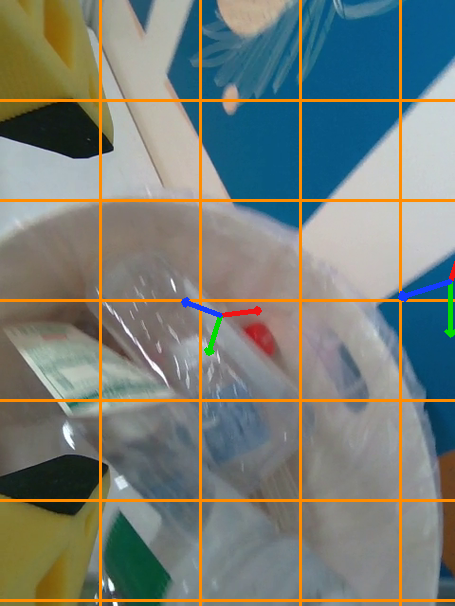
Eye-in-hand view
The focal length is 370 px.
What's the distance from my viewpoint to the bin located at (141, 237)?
23.2 centimeters
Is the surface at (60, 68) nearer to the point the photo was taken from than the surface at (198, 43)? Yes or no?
yes
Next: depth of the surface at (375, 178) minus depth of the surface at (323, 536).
9.7 centimeters
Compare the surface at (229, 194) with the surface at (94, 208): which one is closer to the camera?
the surface at (94, 208)
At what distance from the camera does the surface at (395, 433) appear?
23.8 centimeters
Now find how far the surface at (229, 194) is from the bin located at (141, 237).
33.4 centimeters
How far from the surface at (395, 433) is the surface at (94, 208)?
22.9 centimeters
